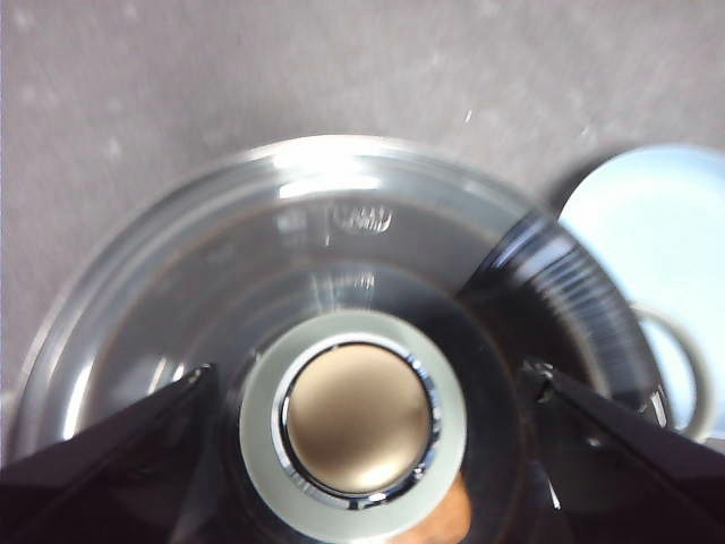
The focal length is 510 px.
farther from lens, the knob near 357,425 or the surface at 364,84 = surface at 364,84
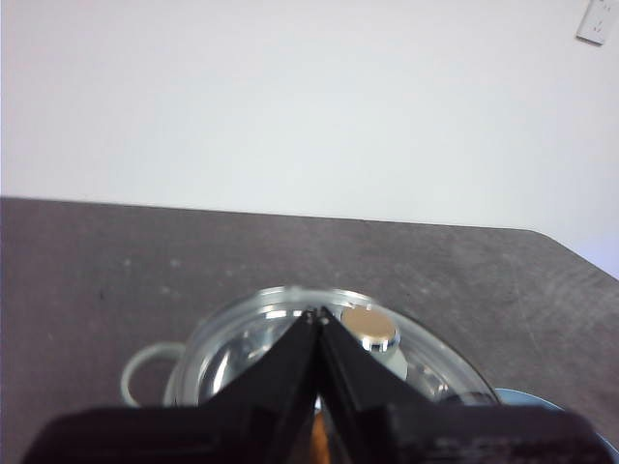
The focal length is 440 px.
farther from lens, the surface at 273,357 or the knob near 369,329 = knob near 369,329
